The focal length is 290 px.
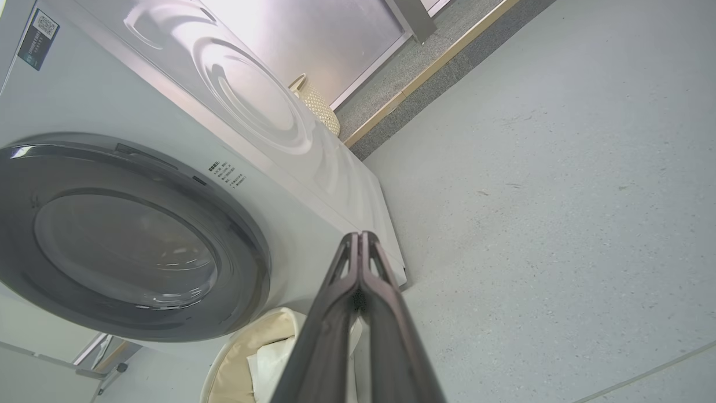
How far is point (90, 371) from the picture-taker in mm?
1887

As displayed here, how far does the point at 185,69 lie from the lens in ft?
1.403

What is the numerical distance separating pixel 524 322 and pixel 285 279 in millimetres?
451

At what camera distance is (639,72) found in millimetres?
591

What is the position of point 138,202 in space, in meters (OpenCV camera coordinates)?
(-0.340, 0.002, 0.433)

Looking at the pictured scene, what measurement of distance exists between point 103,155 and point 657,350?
766 mm

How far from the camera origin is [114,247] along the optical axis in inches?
21.18

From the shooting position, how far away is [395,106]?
109.8 cm

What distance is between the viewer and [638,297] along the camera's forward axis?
0.388 m

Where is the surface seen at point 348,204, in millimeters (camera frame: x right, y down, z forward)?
(-23, 7, 640)

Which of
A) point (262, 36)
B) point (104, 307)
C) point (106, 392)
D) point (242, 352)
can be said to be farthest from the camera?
point (106, 392)

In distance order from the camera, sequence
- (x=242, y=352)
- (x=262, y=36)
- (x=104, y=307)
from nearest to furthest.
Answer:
(x=104, y=307) < (x=242, y=352) < (x=262, y=36)

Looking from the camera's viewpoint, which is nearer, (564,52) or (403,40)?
(564,52)

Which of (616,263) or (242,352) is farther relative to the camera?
(242,352)

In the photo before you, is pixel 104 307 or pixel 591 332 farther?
pixel 104 307

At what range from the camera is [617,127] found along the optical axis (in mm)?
558

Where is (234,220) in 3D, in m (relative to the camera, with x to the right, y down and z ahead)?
(-0.195, 0.030, 0.447)

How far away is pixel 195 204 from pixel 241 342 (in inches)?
16.76

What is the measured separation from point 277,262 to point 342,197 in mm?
192

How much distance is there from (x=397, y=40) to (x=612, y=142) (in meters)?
0.946

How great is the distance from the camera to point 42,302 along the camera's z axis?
1.708 feet

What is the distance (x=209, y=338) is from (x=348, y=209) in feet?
1.412

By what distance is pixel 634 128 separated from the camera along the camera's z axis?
0.533m
